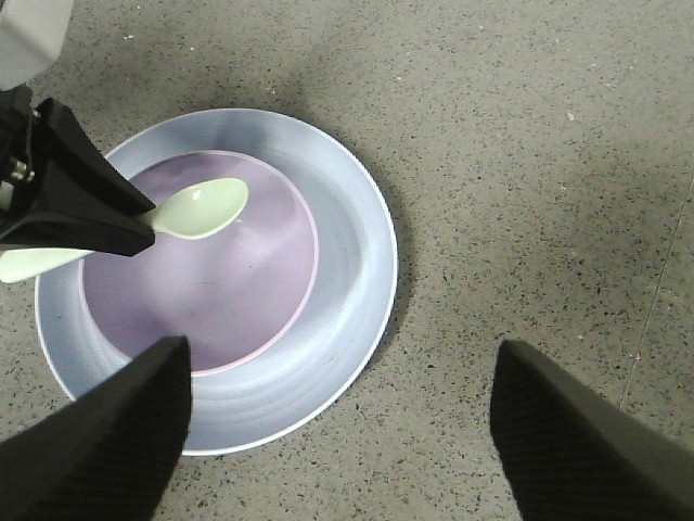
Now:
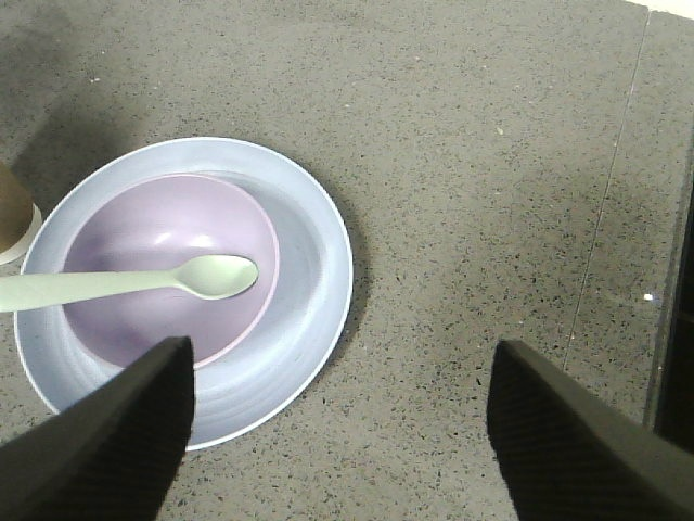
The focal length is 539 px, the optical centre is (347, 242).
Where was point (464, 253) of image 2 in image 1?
[521, 254]
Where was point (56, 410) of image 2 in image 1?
[73, 397]
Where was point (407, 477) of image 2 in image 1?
[443, 497]
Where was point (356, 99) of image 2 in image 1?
[409, 71]
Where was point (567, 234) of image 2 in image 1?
[640, 240]
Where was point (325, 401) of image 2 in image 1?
[359, 407]
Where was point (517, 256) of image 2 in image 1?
[581, 262]
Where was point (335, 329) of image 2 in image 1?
[375, 332]
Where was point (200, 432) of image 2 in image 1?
[222, 433]
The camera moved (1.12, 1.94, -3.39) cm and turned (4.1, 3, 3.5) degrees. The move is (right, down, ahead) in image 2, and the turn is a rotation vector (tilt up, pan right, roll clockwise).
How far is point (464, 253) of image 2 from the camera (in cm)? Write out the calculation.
In image 1: (521, 254)
Lens distortion: small
Corrected for the turn = (521, 254) rotated by (-4.1, -3, -3.5) degrees = (492, 283)
Parallax in y = 283 - 253 = 30 px
Pixels from centre = 283 - 242 = 41 px
Depth = (focal length * move down - pixels from centre * move ahead) / parallax = (539 * 1.94 - 41 * (-3.39)) / 30 = (1045.66 - (-138.99)) / 30 = 1184.65 / 30 = 39.5 cm
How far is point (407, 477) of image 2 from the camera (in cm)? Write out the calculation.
In image 1: (443, 497)
Lens distortion: small
Corrected for the turn = (443, 497) rotated by (-4.1, -3, -3.5) degrees = (434, 538)
Parallax in y = 538 - 477 = 61 px
Pixels from centre = 538 - 242 = 296 px
Depth = (focal length * move down - pixels from centre * move ahead) / parallax = (539 * 1.94 - 296 * (-3.39)) / 61 = (1045.66 - (-1003.44)) / 61 = 2049.1 / 61 = 33.6 cm
